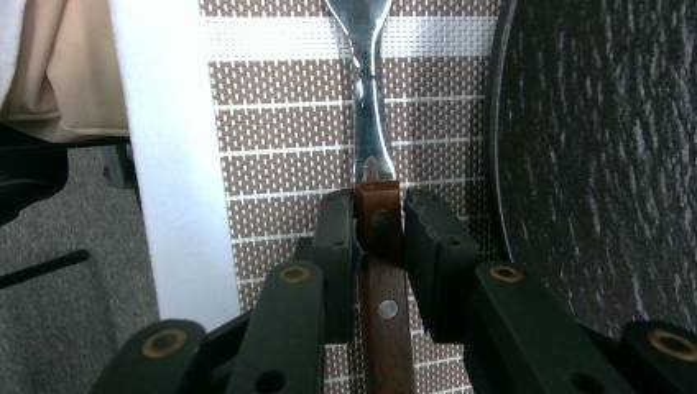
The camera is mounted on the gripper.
distance from camera to the fork at (372, 122)	10 cm
distance from the fork at (372, 122) to the striped placemat at (280, 156)	3 cm
the striped placemat at (280, 156) camera depth	10 cm
